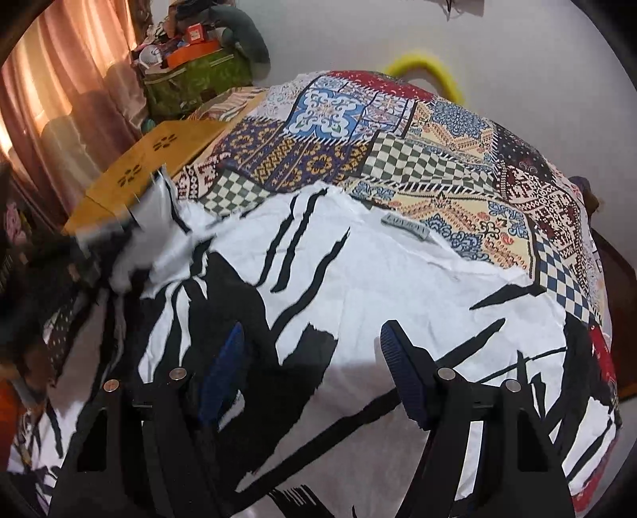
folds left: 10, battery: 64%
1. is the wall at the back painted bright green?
no, it's a pale grey-white
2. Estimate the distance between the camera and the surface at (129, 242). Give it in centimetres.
17.0 cm
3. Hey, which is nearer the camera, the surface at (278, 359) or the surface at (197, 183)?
the surface at (278, 359)
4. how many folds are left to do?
10 folds
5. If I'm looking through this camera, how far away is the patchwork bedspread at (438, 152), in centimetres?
32.3 cm
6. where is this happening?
it's in a room, on what looks like a bed with a colourful patchwork cover.
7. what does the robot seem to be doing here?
it looks like it's handling or folding a black and white piece of fabric.
